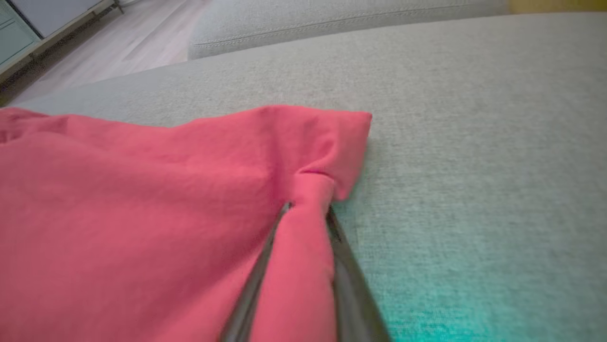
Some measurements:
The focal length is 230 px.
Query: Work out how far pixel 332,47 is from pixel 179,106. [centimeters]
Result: 13.7 centimetres
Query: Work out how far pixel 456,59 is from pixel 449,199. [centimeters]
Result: 12.3 centimetres
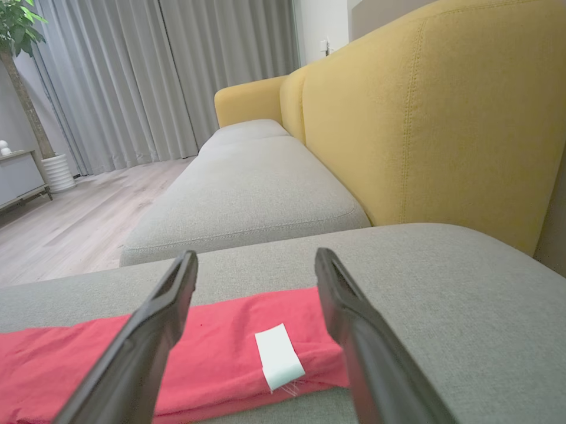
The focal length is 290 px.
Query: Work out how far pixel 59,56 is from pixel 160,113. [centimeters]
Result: 123.5 centimetres
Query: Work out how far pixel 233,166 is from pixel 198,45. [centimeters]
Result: 289.3 centimetres
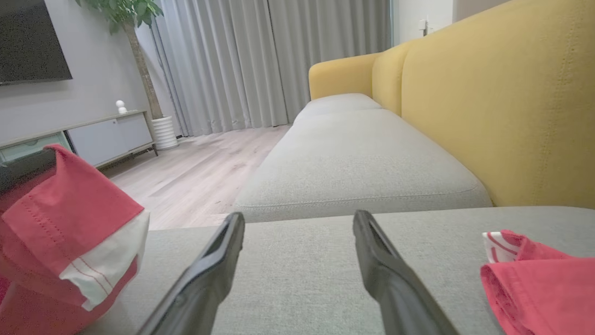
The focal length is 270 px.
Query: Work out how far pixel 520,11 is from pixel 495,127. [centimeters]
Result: 20.7 centimetres
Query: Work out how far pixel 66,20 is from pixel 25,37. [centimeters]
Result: 56.6 centimetres
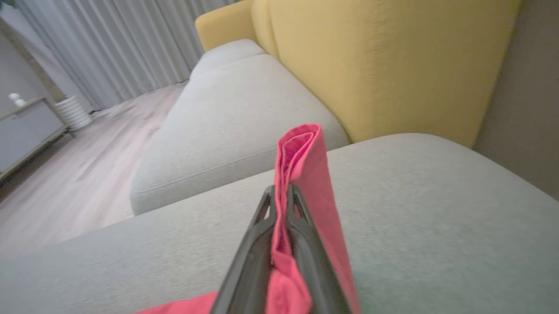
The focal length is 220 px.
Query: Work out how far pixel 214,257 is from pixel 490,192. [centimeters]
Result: 32.2 centimetres
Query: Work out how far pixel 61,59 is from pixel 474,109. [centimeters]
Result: 423.9 centimetres
